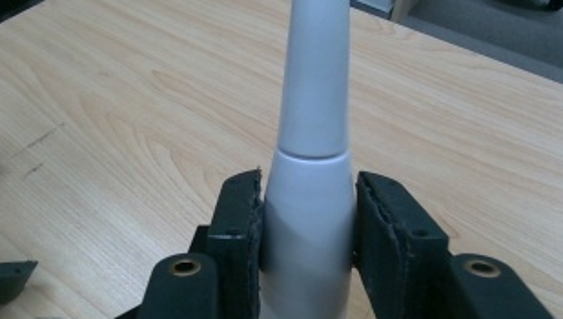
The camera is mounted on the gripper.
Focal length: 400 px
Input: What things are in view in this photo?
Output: A smooth pale grey tapered object, black gripper fingers, a light wood-grain surface
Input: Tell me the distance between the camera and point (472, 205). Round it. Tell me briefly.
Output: The camera sees point (472, 205) at a depth of 25 centimeters.
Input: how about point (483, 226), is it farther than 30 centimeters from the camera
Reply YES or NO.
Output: NO
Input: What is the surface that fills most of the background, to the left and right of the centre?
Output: A light wood-grain tabletop
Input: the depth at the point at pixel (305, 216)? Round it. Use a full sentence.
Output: The point at pixel (305, 216) lies at roughly 9 centimeters from the camera.
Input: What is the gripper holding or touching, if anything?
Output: A smooth, pale grey tapered object with a seam around it
